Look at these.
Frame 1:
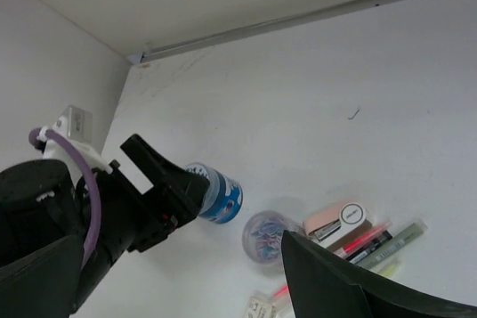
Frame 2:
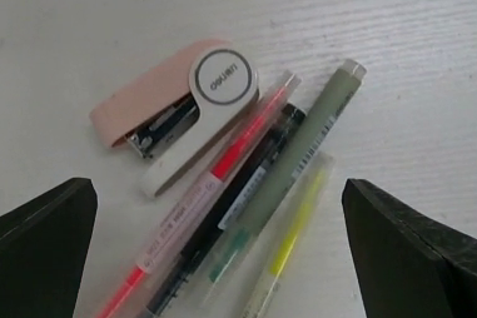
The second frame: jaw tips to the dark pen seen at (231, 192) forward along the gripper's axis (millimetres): 26
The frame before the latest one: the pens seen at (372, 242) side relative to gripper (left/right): right
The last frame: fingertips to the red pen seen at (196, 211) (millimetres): 54
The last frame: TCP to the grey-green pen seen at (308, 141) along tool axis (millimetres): 40
